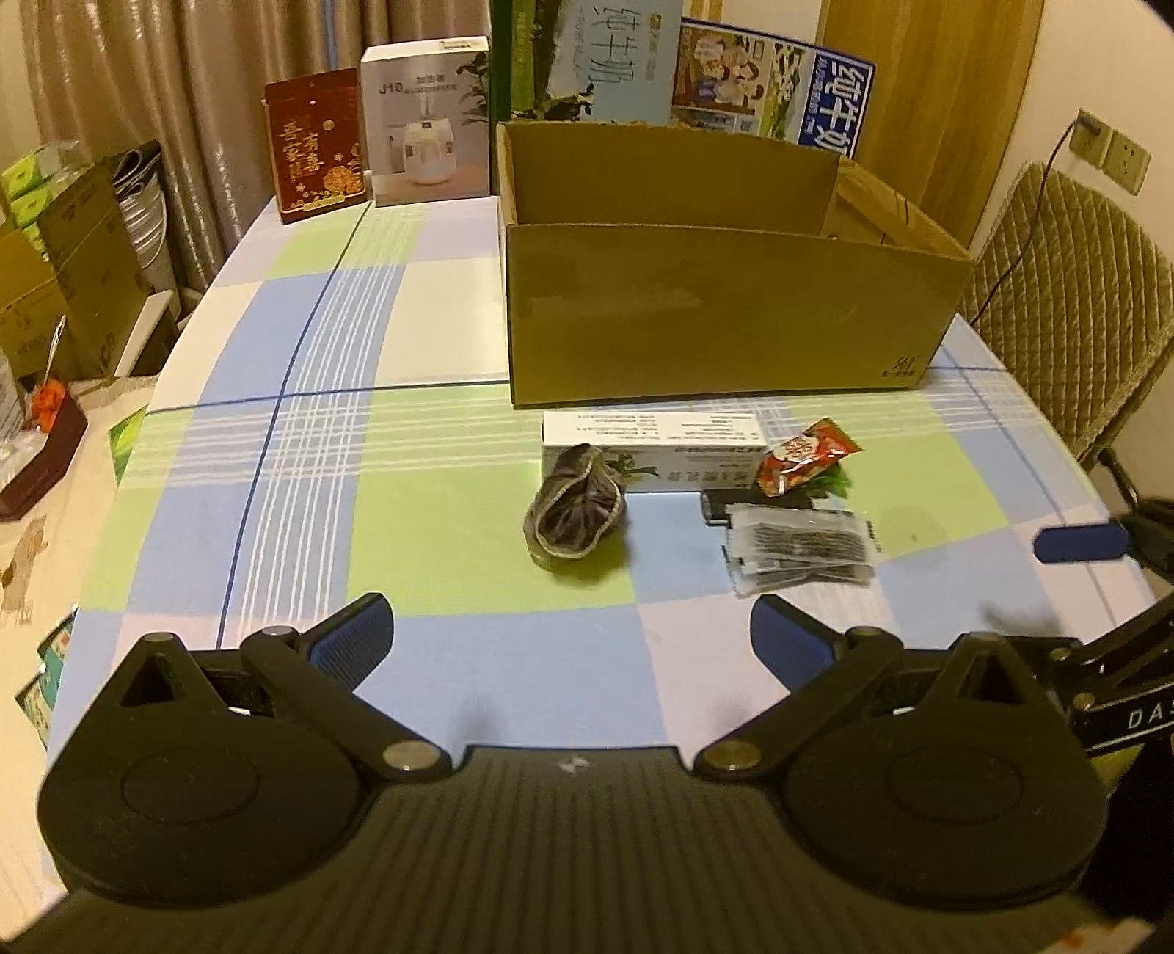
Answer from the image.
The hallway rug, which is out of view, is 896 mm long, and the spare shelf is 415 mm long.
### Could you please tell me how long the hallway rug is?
The hallway rug is 896 mm long.

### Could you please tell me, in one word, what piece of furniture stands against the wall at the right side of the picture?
Chair

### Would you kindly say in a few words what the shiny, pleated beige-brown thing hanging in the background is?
A window curtain

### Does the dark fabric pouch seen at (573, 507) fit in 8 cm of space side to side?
yes

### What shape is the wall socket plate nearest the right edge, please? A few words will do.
Roughly square

